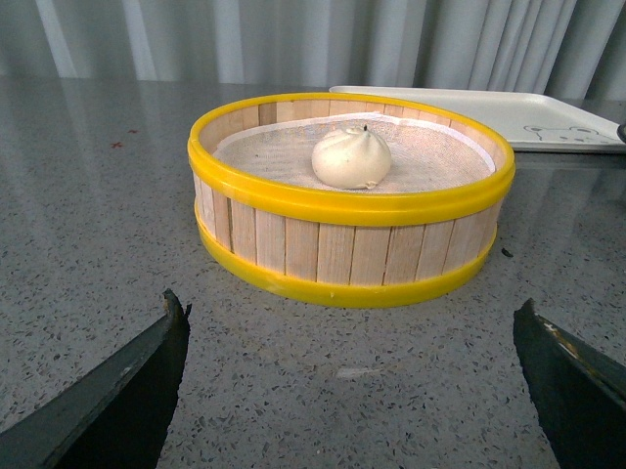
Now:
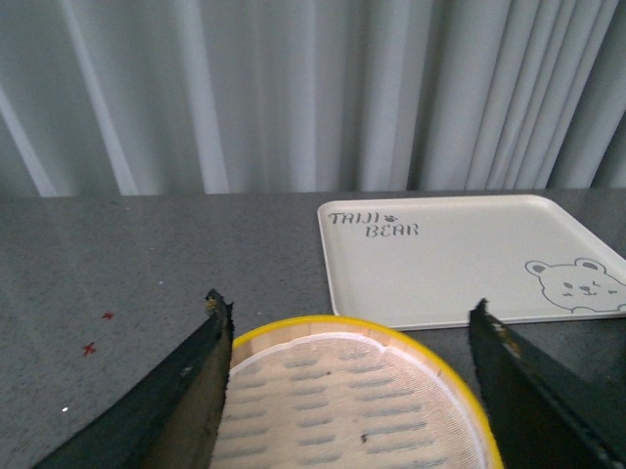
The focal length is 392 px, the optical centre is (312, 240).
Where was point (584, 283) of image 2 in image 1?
[578, 137]
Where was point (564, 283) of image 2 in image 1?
[560, 137]
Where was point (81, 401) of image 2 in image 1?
[112, 166]
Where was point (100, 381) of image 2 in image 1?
[129, 158]
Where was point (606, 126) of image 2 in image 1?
[605, 24]
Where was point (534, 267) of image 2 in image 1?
[532, 128]
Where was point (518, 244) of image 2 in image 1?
[518, 119]
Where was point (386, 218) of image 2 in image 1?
hidden
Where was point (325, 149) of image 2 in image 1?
[336, 36]
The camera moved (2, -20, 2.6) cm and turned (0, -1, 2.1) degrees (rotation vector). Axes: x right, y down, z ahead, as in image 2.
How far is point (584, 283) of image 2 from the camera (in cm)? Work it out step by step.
Match in image 1: (578, 137)
Lens distortion: small
Without the rotation = (578, 137) rotated by (0, 1, -2.1) degrees = (584, 126)
Disparity in y = 126 - 283 = -157 px
Pixels from centre = 126 - 240 = -114 px
Depth = (focal length * move down - pixels from centre * move ahead) / disparity = (392 * (-20) - (-114) * 2.6) / (-157) = (-7840 - (-296.4)) / (-157) = -7543.6 / (-157) = 48.0 cm
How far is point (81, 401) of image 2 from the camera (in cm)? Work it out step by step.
Match in image 1: (112, 166)
Lens distortion: small
Without the rotation = (112, 166) rotated by (0, 1, -2.1) degrees = (118, 174)
Disparity in y = 174 - 401 = -227 px
Pixels from centre = 174 - 240 = -66 px
Depth = (focal length * move down - pixels from centre * move ahead) / disparity = (392 * (-20) - (-66) * 2.6) / (-227) = (-7840 - (-171.6)) / (-227) = -7668.4 / (-227) = 33.8 cm
